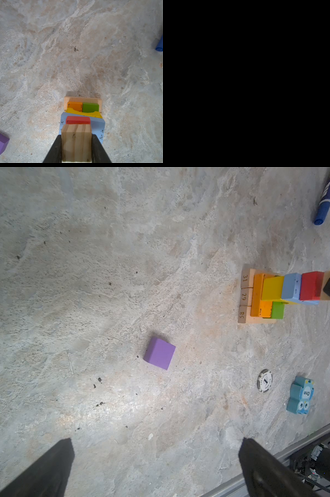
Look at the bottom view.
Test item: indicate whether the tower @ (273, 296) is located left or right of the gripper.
right
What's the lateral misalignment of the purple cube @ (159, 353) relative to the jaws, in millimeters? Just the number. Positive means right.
+6
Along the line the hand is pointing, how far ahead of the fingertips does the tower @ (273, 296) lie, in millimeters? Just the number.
184
